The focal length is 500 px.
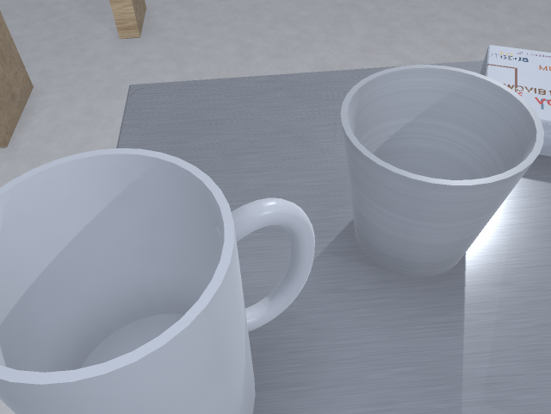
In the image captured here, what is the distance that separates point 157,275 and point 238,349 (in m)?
0.072

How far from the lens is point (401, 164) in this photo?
293 millimetres

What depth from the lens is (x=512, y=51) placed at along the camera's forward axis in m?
0.369

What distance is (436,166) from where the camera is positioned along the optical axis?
0.948 ft

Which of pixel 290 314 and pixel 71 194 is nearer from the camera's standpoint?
pixel 71 194

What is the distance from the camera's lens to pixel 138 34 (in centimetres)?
210.8

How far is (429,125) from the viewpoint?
0.277 meters

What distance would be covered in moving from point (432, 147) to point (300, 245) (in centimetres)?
12.5

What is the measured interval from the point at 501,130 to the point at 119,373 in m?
0.211

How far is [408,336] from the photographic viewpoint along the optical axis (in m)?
0.244

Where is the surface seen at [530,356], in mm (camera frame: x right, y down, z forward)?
(119, 70, 235)

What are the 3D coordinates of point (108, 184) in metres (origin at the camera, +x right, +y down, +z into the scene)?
(-0.061, -0.008, 0.185)

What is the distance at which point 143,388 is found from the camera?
132mm

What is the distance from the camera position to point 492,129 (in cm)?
25.5

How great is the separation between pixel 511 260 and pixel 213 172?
18.4 cm

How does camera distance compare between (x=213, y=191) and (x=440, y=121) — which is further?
(x=440, y=121)
